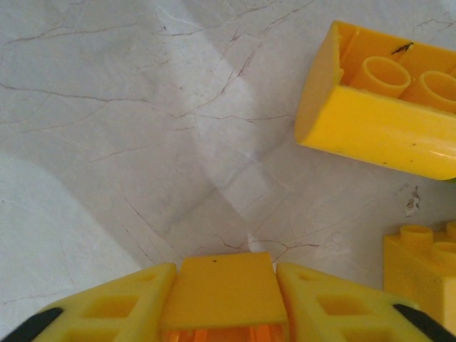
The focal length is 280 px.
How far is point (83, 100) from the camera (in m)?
0.103
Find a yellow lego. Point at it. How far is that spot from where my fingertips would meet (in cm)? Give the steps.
Where the fingertips would meet: at (226, 277), depth ~ 9.3 cm
Yellow lego: at (377, 106), depth ~ 6.4 cm
Ahead = object depth - fingertip depth = 6.4 - 9.3 = -2.9 cm
Right of the fingertips ~ 3.5 cm
Down from the fingertips ~ -5.0 cm
Distance = sqrt(ahead**2 + right**2 + down**2) = sqrt((-2.9)**2 + 3.5**2 + (-5.0)**2) = 6.8 cm
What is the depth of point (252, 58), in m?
0.098
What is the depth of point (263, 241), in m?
0.107
